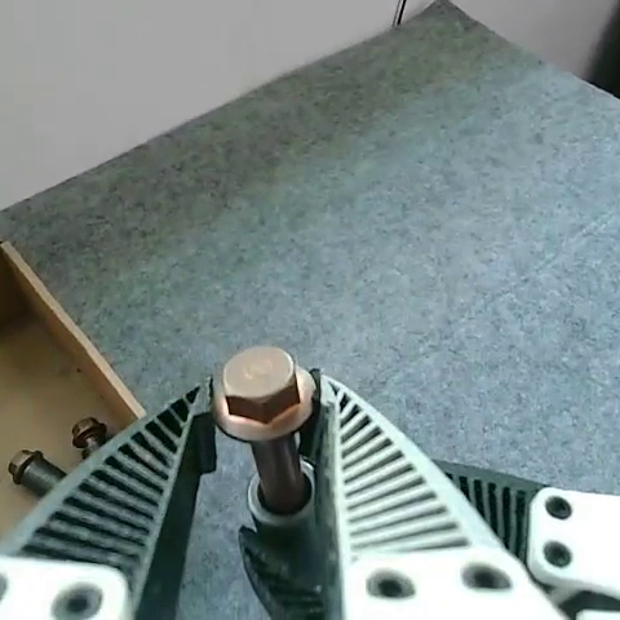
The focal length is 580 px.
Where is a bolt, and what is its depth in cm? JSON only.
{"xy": [88, 432], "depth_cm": 34.3}
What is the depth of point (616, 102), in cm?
55.8
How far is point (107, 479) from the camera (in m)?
0.092
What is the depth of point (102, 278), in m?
0.430
